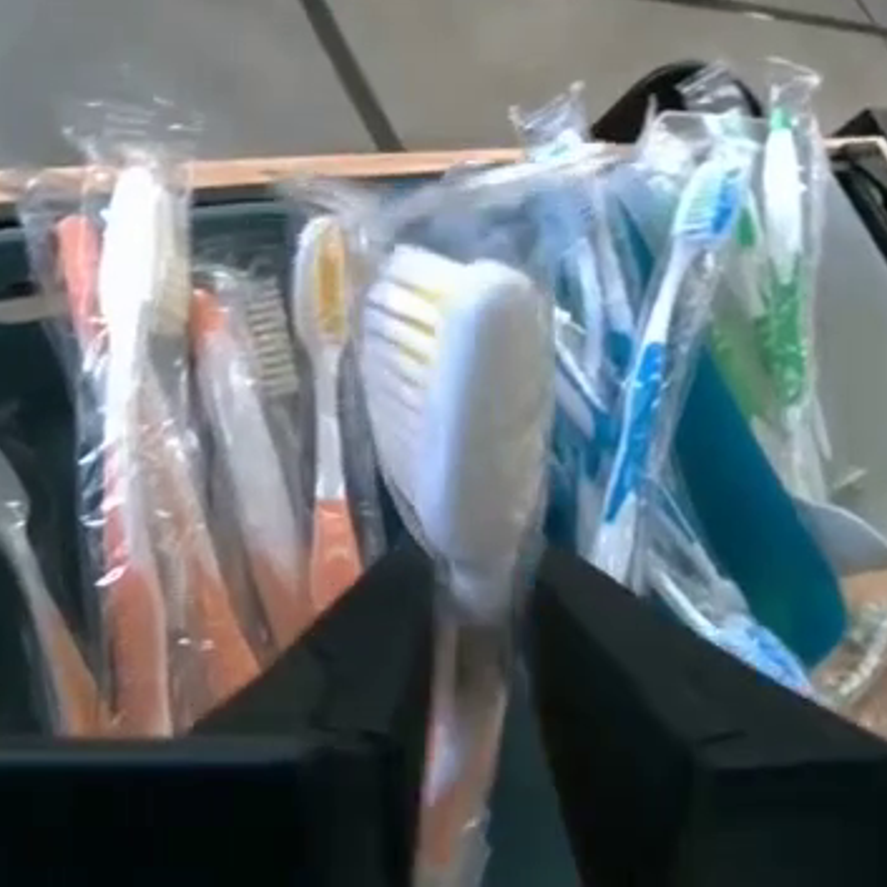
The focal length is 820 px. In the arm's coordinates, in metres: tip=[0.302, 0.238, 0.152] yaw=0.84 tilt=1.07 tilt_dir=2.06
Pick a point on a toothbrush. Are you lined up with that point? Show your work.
Toothbrush: at (320, 295)
Spot straight below the gripper: (158, 781)
Offset right in the picture ≈ -0.009 m (measured in the arm's xy plane; from this camera angle, the point appears right of the landing spot)
Offset up in the picture ≈ 0.085 m
Picture right, in the arm's axes = (cos(yaw), sin(yaw)) = (cos(0.84), sin(0.84)) = (0.667, 0.745)
Picture up, in the arm's axes = (-sin(yaw), cos(yaw)) = (-0.745, 0.667)
Move = offset right × picture right + offset up × picture up = -0.009 × (0.667, 0.745) + 0.085 × (-0.745, 0.667) = (-0.069, 0.050) m
Target = tip + move = (0.302, 0.238) + (-0.069, 0.050) = (0.233, 0.288) m
Distance to move = √((-0.069)² + 0.050²) = 0.085 m
Lined up (within 0.02 m)? 0.085 ≥ 0.02, so no
